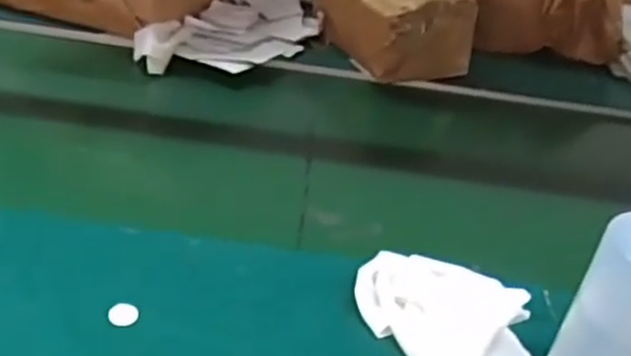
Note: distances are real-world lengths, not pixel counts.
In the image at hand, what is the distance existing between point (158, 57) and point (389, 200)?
364mm

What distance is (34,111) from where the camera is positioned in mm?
1066

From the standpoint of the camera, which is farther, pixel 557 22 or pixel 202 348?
pixel 557 22

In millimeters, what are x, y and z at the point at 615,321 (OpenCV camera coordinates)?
(194, 93, 480)

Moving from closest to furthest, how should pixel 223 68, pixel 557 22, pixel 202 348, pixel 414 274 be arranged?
pixel 202 348, pixel 414 274, pixel 223 68, pixel 557 22

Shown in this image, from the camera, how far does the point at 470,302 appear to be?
0.580 m

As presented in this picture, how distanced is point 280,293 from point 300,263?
47 millimetres

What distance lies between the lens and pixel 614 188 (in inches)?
33.43

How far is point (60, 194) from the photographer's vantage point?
1.098m

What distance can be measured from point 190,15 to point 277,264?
1.675ft

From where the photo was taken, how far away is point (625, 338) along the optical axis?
480 millimetres

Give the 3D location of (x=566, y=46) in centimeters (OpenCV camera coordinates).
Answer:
(36.8, -19.3, 109.4)

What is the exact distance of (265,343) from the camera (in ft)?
1.749

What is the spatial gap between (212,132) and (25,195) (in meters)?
0.301

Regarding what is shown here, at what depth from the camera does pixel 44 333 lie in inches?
20.35

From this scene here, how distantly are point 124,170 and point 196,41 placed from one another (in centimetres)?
26.3

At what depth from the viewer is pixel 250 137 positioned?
1.080 metres

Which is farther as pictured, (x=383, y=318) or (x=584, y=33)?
(x=584, y=33)

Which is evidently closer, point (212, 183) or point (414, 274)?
point (414, 274)

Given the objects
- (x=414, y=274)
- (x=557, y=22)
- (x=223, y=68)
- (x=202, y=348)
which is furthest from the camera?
(x=557, y=22)

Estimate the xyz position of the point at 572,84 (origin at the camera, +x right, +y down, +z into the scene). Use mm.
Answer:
(386, -141, 1123)

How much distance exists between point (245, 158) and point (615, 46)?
55.3 cm

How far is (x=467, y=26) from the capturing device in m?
0.953
